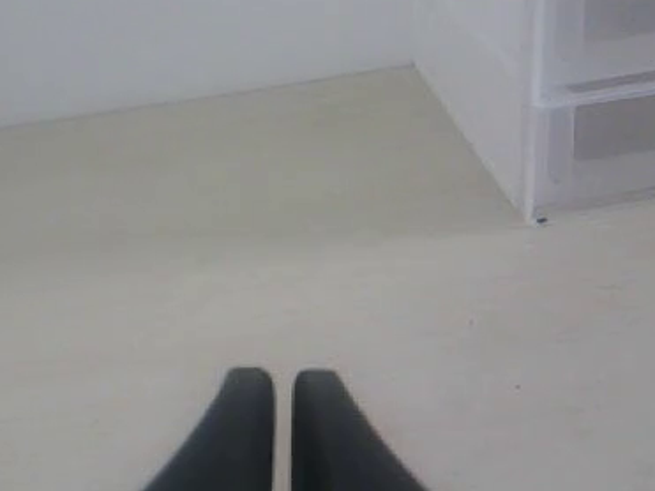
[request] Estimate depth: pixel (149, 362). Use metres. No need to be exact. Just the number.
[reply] 0.41
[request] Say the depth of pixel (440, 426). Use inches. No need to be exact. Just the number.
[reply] 14
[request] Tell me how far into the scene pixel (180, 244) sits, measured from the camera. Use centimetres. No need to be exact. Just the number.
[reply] 50
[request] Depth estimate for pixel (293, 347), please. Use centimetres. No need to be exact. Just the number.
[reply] 41
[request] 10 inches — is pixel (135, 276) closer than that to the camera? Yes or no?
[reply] no
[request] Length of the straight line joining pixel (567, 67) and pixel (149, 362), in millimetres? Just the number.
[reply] 257
